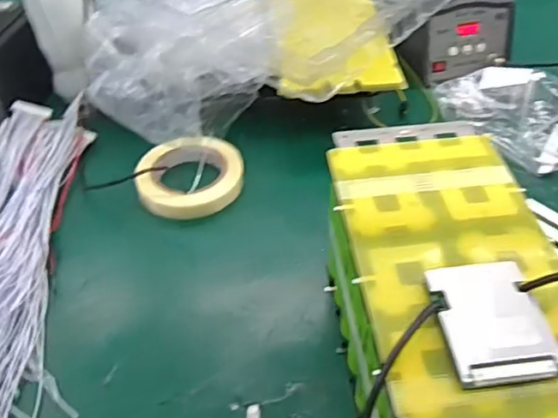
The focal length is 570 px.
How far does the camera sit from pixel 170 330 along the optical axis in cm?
52.0

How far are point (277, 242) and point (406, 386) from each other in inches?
11.82

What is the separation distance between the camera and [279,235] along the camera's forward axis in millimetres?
613

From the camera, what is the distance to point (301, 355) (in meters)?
0.496

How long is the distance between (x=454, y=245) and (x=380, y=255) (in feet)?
0.175

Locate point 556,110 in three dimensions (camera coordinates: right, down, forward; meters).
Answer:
(0.316, -0.113, 0.640)

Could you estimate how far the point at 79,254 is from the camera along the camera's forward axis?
60.0cm

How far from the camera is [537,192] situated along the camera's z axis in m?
0.619

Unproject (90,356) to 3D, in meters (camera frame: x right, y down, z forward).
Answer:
(-0.162, 0.127, 0.502)

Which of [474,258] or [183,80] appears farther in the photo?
[183,80]

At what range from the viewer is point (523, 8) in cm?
116.7

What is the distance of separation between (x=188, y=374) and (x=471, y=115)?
1.535 feet

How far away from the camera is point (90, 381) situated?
484 millimetres

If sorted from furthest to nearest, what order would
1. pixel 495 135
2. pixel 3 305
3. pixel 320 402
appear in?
1. pixel 495 135
2. pixel 3 305
3. pixel 320 402

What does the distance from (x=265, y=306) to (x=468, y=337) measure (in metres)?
0.241

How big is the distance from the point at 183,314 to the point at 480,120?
1.416 ft

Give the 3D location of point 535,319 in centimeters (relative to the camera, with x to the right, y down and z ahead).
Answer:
(15.2, 6.6, 33.4)

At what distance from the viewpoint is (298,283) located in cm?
55.3

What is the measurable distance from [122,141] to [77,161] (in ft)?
0.242

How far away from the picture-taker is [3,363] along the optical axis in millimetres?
493

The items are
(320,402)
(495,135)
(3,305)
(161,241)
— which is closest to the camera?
(320,402)

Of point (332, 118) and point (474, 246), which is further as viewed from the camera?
point (332, 118)

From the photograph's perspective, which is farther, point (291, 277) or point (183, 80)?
point (183, 80)
